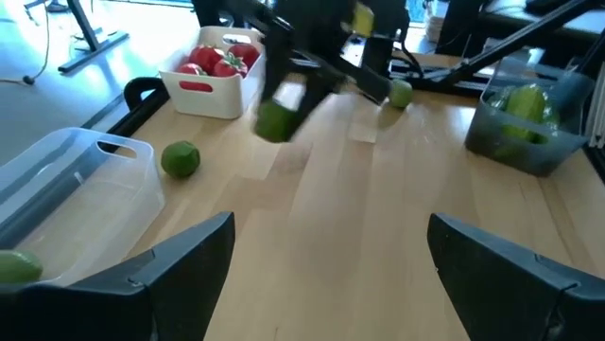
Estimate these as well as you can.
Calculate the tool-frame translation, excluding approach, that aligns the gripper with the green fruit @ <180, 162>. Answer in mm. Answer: left by 182 millimetres, down by 72 millimetres
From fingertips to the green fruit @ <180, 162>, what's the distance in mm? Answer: 358 millimetres
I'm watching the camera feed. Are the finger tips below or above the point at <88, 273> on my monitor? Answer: above
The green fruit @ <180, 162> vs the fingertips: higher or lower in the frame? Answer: higher
